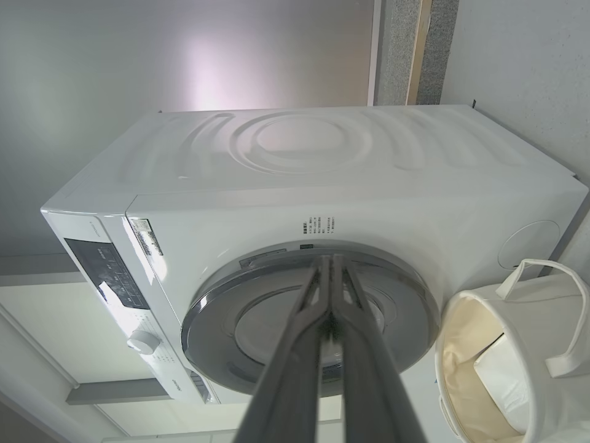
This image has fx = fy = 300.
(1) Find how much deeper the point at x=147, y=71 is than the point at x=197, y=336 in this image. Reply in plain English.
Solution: Just about 64.2 cm.
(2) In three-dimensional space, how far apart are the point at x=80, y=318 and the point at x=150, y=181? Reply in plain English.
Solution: Close to 148.7 cm.
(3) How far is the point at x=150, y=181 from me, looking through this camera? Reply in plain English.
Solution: About 50.0 cm from the camera.
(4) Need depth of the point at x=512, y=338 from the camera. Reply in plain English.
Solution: 36.7 cm or so.
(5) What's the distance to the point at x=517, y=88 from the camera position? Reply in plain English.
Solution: It's 59.8 cm away.
